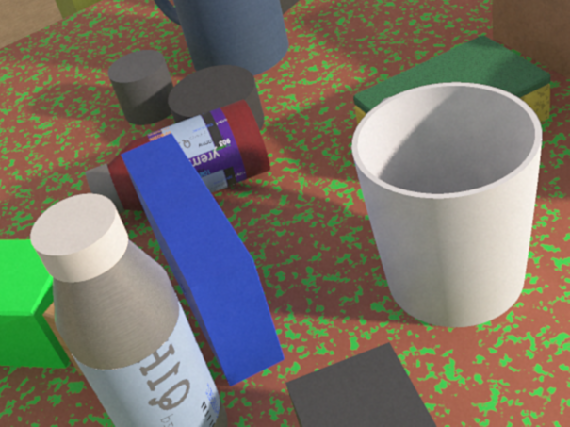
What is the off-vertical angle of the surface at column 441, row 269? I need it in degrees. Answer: ~4 deg
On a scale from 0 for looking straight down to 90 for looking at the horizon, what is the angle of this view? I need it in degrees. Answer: ~48 deg
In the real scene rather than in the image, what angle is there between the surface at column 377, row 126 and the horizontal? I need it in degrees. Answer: ~87 deg
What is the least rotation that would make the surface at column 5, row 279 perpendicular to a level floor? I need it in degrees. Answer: ~90 deg
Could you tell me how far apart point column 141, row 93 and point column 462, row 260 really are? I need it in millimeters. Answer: ~275 mm
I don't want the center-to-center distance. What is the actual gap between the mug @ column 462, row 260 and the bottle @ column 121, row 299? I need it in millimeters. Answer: ~90 mm
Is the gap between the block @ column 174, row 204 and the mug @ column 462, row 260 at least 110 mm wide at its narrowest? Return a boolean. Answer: False
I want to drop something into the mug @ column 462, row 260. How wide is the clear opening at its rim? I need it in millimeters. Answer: ~72 mm
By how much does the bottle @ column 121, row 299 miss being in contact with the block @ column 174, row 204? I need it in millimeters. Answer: ~8 mm
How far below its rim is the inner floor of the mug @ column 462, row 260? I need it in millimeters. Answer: ~83 mm
